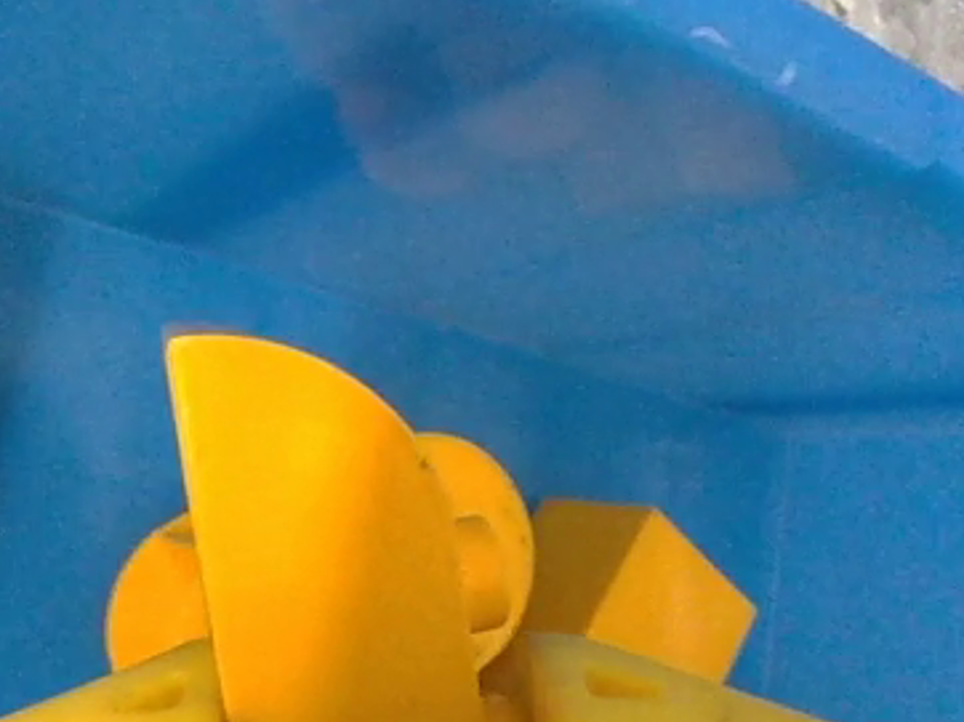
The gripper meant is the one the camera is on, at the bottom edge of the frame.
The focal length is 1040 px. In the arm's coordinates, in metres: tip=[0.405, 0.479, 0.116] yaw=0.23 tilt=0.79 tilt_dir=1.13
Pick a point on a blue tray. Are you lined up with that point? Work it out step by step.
Blue tray: pixel (67, 51)
Where the gripper would land, going straight down: (388, 688)
Error right in the picture ≈ -0.024 m
Error up in the picture ≈ 0.062 m
Picture right, in the arm's axes = (cos(yaw), sin(yaw)) = (cos(0.23), sin(0.23)) = (0.974, 0.228)
Picture up, in the arm's axes = (-sin(yaw), cos(yaw)) = (-0.228, 0.974)
Move = error right * picture right + error up * picture up = -0.024 * (0.974, 0.228) + 0.062 * (-0.228, 0.974) = (-0.038, 0.055) m
New position = tip + move = (0.405, 0.479) + (-0.038, 0.055) = (0.367, 0.534) m
Length of the move = sqrt((-0.038)^2 + 0.055^2) = 0.067 m
Lined up (within 0.02 m)? 0.067 >= 0.02, so no
